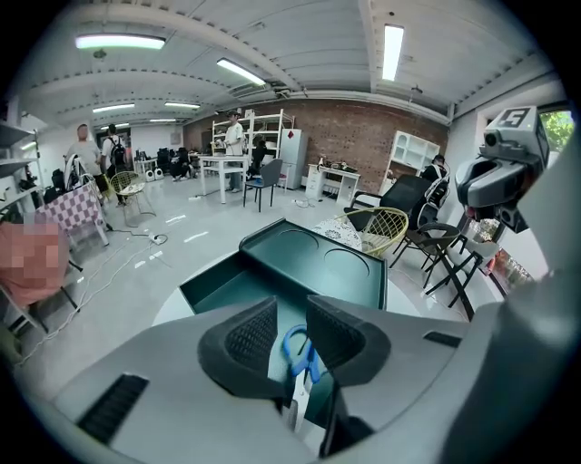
**Depth estimate for point x=291, y=151, please. In m, please.**
4.43 m

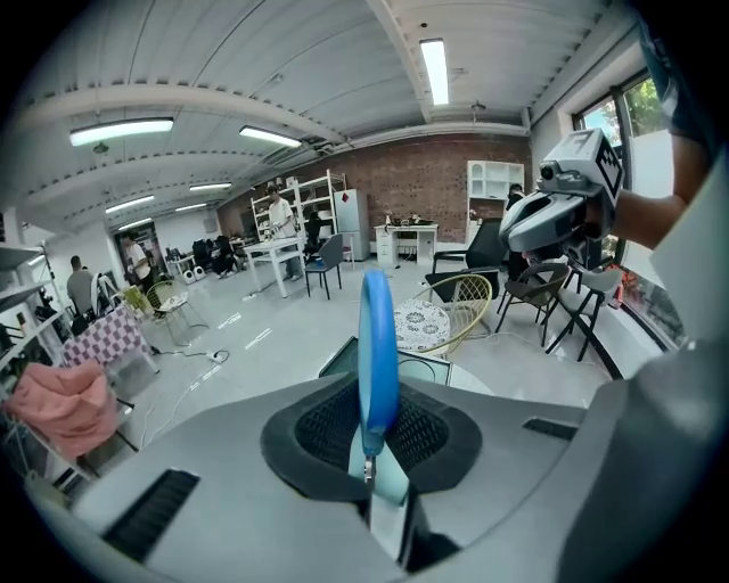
**Depth estimate for point x=379, y=224, please. In m, please.**
5.36 m

